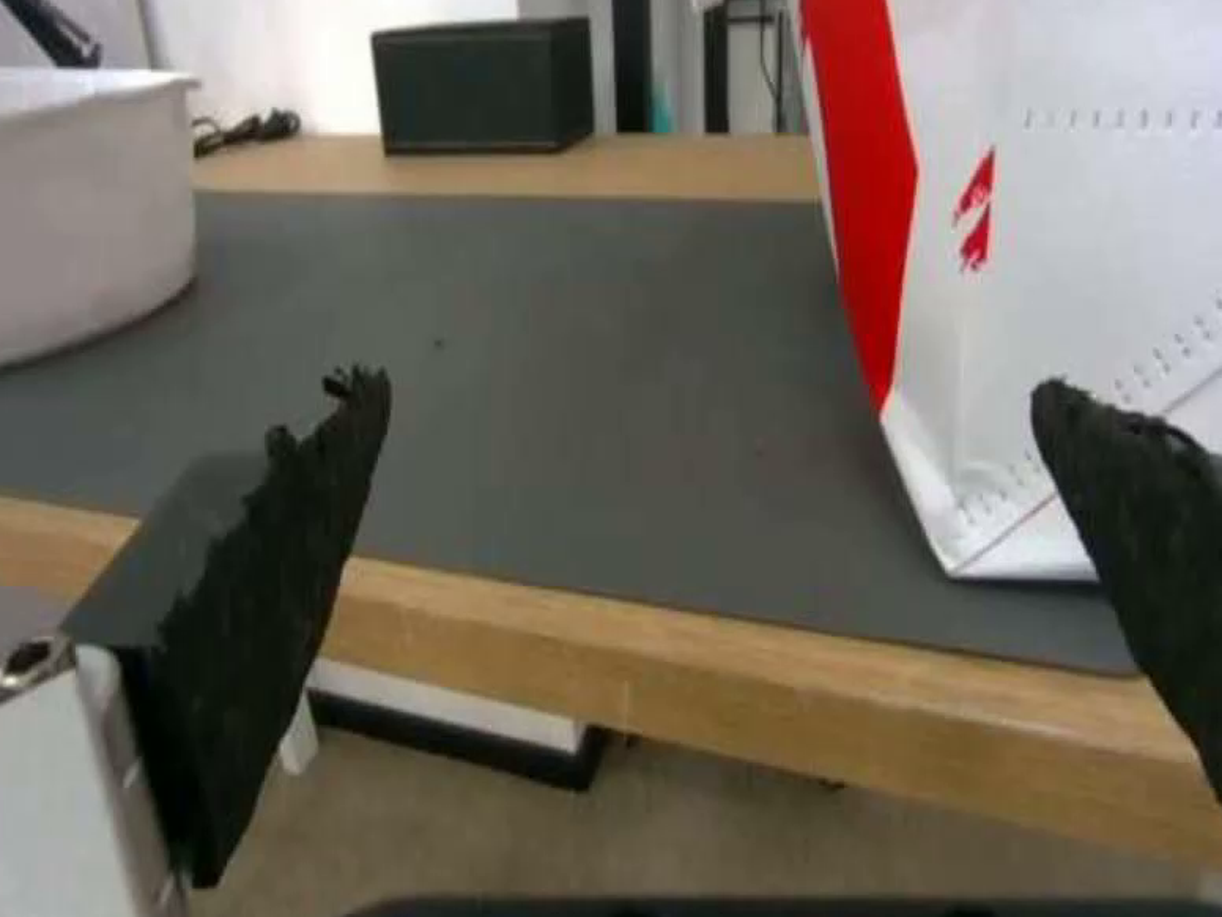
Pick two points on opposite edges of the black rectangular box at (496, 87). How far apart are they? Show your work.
Physical span ≈ 22.6 cm
Edges: (377, 94), (591, 82)
Apparent span = √((591 − 377)² + (94 − 82)²) = 214 px
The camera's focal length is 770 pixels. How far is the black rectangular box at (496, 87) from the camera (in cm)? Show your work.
Depth = focal length × physical span ÷ apparent span = 770 × 22.6 ÷ 214 = 81.3 cm
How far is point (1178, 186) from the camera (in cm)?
19.4
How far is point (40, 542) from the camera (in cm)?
30.5
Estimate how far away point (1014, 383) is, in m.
0.218
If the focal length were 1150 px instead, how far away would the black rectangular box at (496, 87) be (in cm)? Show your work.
Depth = focal length × physical span ÷ apparent span = 1150 × 22.6 ÷ 214 = 121.4 cm
